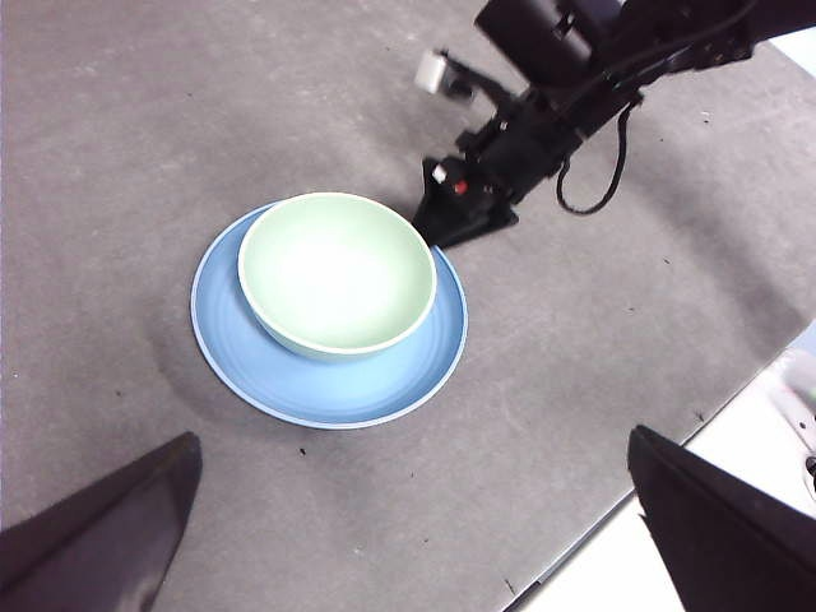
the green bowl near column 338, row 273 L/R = Left
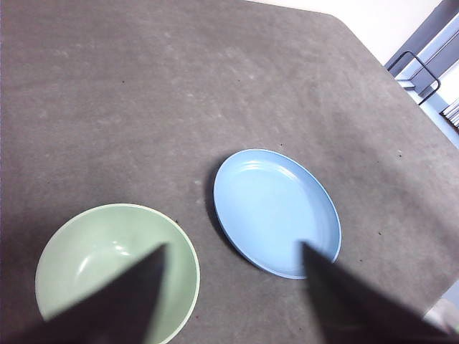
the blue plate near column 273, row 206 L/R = Right
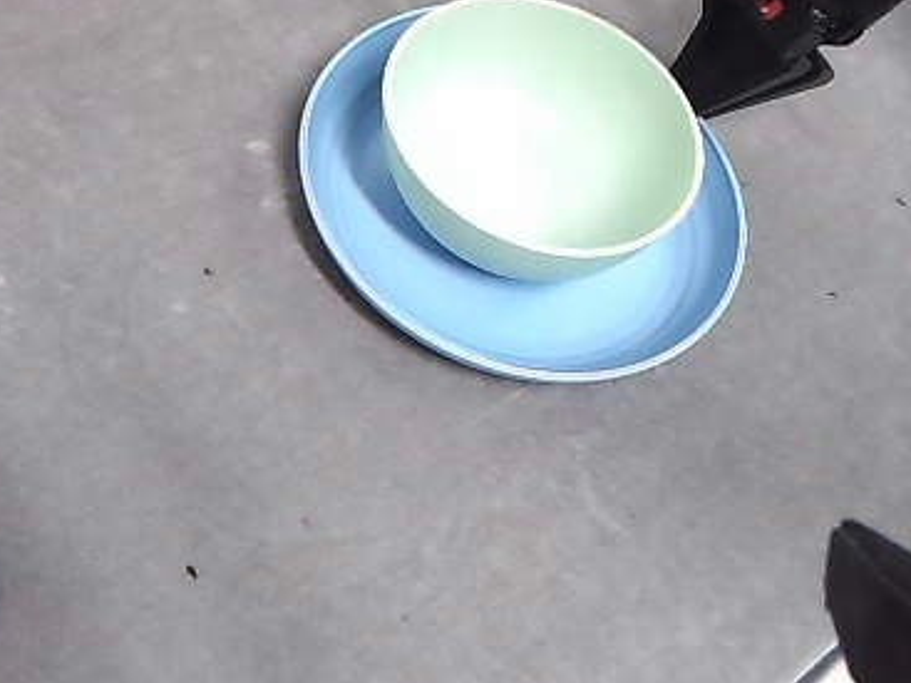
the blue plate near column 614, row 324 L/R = Right
